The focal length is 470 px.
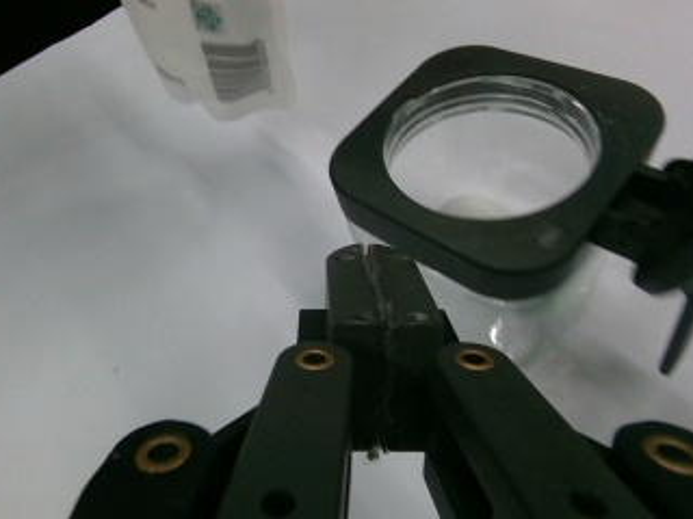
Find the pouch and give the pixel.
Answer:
(215, 52)

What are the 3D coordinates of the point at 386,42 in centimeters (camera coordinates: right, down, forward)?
(2.6, -14.2, 30.7)

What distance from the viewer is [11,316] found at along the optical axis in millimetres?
242

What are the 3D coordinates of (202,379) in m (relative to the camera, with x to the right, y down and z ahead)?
(-0.062, 0.051, 0.199)

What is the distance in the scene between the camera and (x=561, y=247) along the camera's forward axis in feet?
0.35

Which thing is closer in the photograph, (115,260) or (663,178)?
(663,178)

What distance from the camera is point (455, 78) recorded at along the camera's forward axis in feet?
0.48

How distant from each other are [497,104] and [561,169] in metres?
0.09

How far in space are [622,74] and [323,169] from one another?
0.16 metres

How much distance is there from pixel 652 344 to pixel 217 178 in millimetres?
221

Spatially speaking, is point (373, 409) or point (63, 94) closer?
point (373, 409)

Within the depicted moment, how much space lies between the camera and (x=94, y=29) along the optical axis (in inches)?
16.42

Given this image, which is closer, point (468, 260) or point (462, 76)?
point (468, 260)

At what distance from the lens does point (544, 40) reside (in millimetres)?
276

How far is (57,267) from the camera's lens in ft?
0.84

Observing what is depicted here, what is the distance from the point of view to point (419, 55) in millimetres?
292

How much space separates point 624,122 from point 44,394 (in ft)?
0.82

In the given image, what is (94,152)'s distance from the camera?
1.016 ft
